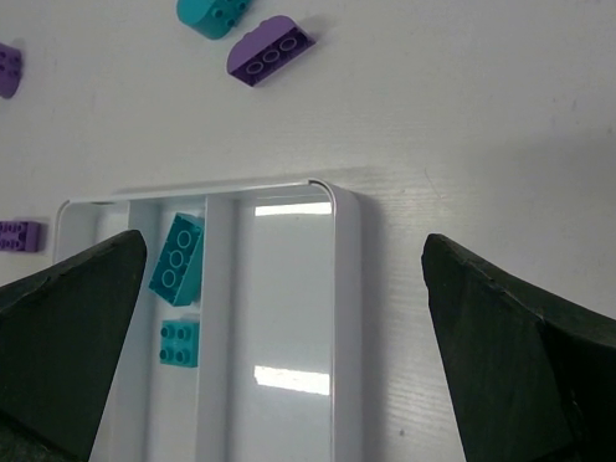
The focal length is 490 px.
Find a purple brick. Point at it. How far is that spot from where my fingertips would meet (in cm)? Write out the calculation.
Where the fingertips would meet: at (281, 244), depth ~ 14.9 cm
Purple brick: at (277, 42), depth ~ 36.0 cm
Ahead = object depth - fingertip depth = 36.0 - 14.9 = 21.1 cm
Right of the fingertips ~ -1.0 cm
Down from the fingertips ~ -12.2 cm
Straight-line distance = sqrt(ahead**2 + right**2 + down**2) = sqrt(21.1**2 + (-1.0)**2 + (-12.2)**2) = 24.4 cm
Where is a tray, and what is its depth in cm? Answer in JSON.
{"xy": [266, 410], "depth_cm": 33.8}
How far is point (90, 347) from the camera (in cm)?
11.1
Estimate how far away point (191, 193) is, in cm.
35.4
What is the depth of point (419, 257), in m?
0.31
